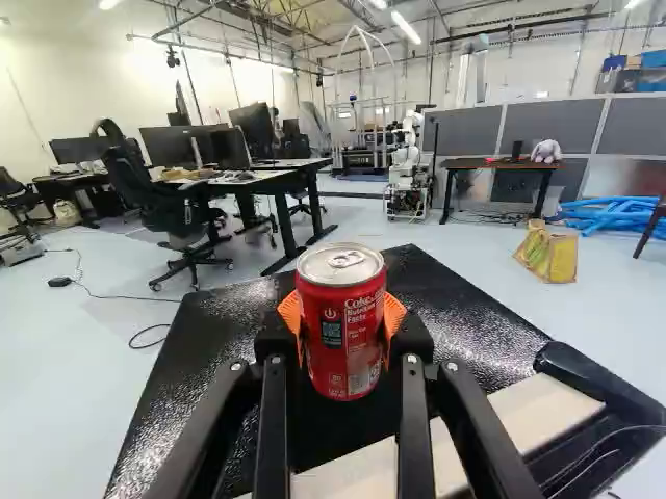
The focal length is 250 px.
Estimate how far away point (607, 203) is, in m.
2.476
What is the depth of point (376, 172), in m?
5.967
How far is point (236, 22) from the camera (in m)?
5.658
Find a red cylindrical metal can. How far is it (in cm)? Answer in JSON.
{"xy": [342, 348], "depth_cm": 16.0}
